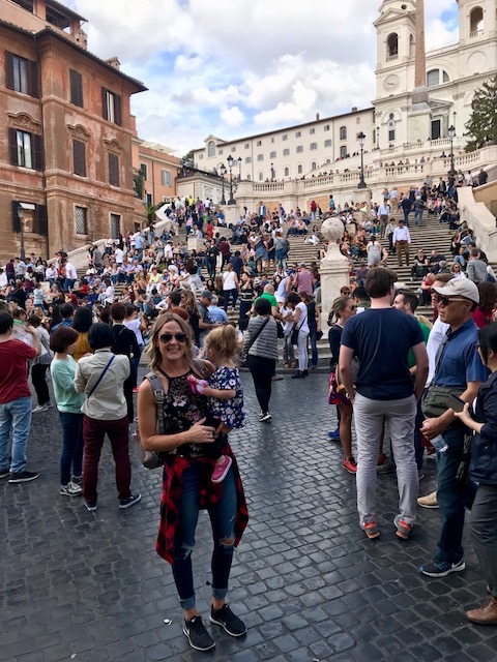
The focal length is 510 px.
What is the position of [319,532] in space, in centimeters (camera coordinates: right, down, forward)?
(61, 173, 435)

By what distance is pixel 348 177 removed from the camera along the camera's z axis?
41.3 metres

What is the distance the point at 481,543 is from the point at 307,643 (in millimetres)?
1218

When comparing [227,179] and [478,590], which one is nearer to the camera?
[478,590]

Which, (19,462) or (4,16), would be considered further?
(4,16)

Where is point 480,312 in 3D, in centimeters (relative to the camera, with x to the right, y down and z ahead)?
(223, -17, 486)

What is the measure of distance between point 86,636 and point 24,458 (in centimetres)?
312

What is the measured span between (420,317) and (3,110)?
30.4 meters

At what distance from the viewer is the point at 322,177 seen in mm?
42219

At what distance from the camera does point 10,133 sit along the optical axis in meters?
29.0

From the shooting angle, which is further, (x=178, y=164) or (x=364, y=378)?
(x=178, y=164)

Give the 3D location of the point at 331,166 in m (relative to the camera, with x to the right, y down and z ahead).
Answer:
(9.76, -19.34, 59.31)

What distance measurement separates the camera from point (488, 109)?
3522 centimetres

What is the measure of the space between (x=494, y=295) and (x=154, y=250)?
21.8 meters

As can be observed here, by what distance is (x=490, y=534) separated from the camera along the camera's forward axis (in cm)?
304

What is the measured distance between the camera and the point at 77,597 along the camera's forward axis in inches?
140

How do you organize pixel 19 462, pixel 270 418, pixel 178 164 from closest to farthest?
pixel 19 462, pixel 270 418, pixel 178 164

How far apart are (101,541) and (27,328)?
12.4 ft

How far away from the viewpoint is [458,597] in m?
3.40

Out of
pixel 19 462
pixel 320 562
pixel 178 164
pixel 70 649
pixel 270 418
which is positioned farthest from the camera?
pixel 178 164

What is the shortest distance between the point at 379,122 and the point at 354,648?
71106 millimetres

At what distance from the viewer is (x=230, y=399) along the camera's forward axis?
2.93 m

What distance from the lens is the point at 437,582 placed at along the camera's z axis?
359 cm
